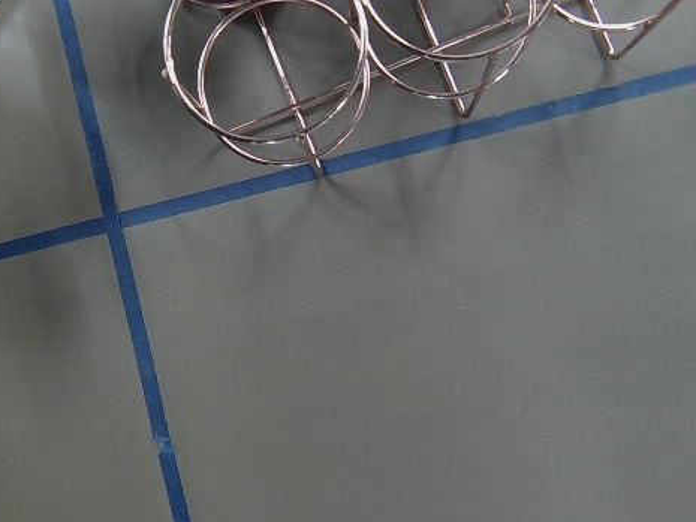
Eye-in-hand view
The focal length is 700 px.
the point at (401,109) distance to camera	40.4 cm
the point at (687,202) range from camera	39.6 cm
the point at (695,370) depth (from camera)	39.4 cm
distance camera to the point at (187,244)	40.7 cm
